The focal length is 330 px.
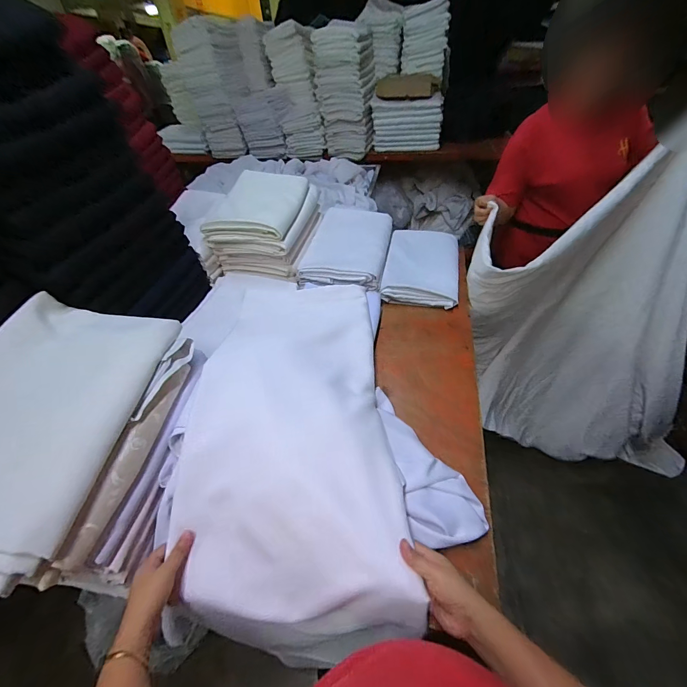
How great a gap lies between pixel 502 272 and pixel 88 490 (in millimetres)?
914

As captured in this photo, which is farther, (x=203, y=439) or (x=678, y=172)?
(x=678, y=172)

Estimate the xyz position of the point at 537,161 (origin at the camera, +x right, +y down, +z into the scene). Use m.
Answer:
(0.625, -0.586, 1.074)

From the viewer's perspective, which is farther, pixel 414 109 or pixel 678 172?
pixel 414 109

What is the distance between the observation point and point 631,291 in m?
1.067

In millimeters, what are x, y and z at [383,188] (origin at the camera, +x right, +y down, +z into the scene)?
(306, -1177, 2535)

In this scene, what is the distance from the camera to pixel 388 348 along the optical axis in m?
0.906

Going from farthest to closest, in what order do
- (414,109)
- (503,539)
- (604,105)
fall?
(414,109), (503,539), (604,105)

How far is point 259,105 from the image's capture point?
227.1 cm

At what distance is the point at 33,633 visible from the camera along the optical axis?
1.186 m

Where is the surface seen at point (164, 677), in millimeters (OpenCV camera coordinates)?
(-539, 1008, 1006)

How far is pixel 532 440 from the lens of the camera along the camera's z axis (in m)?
1.403

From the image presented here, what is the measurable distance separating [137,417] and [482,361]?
107.9 centimetres

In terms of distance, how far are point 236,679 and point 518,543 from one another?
3.480 feet

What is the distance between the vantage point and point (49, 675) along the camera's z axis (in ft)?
3.826

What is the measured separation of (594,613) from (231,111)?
308.4cm

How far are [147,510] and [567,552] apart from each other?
4.719ft

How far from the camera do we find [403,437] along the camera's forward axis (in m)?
0.661

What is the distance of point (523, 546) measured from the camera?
1261 mm

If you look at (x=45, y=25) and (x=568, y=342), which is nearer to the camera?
(x=45, y=25)

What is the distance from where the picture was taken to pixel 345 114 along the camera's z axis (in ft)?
6.629

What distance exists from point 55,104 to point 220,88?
6.197 ft

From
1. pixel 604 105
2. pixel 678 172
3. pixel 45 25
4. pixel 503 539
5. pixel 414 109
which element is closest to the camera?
pixel 45 25
